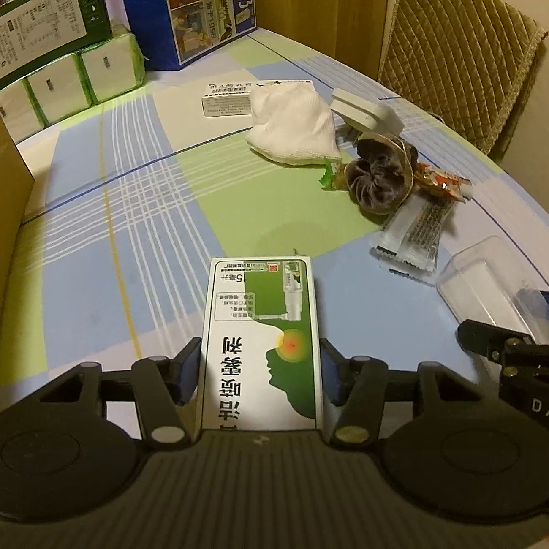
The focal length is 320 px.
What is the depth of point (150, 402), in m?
0.07
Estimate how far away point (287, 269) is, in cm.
16.3
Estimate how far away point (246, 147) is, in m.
0.29
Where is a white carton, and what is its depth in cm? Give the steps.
Location: (260, 357)
Endpoints: (201, 346), (318, 341)
Size in the image = sqrt((318 - 201)^2 + (346 - 341)^2) = 117 px
Actual size: about 5.4 cm
Depth = focal length * actual size / size in the image = 320 * 5.4 / 117 = 14.8 cm
